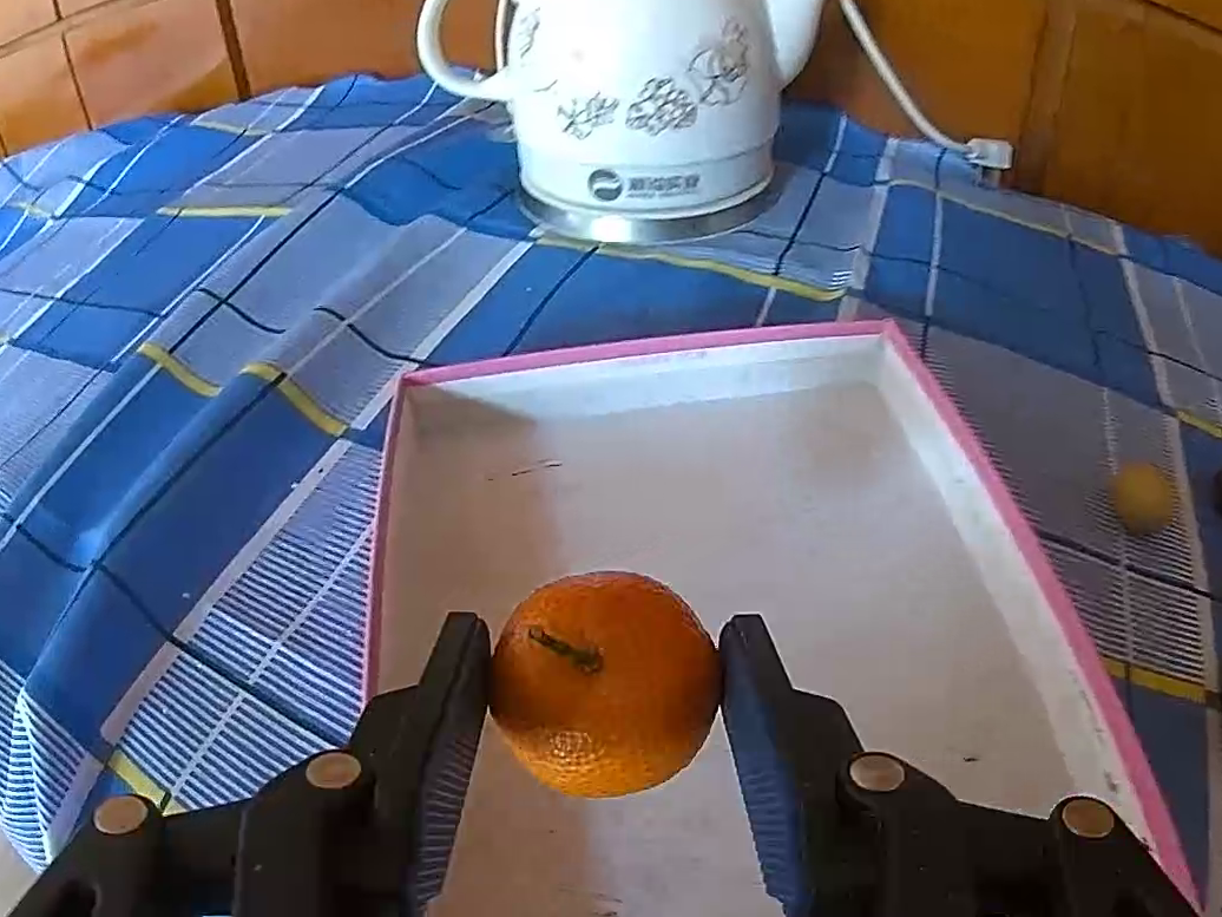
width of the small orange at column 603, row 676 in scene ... 4 cm
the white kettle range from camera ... 31 cm
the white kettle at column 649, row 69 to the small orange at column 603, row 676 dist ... 30 cm
